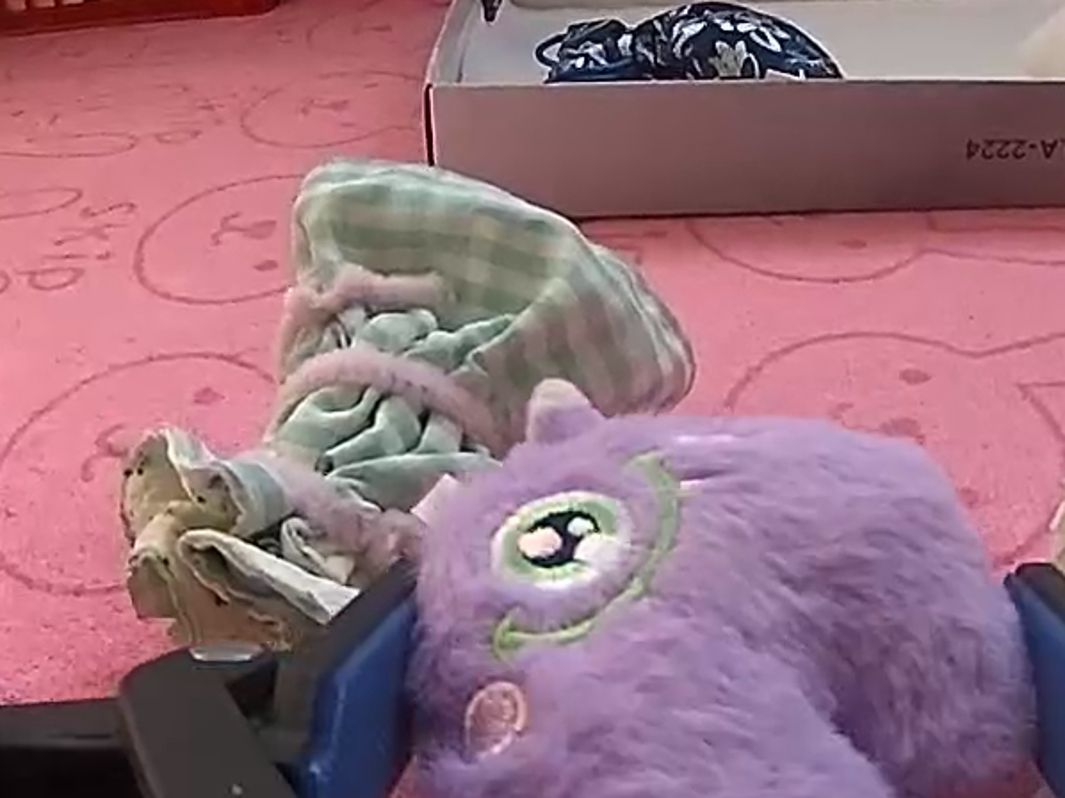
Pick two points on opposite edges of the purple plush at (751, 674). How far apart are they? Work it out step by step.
True size ~ 6.1 cm
Edge pixels: (414, 663), (1028, 683)
Size in the image = sqrt((1028 - 414)**2 + (683 - 663)**2) = 614 px
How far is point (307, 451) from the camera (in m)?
0.175
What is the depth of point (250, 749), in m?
0.086
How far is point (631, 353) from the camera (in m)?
0.204
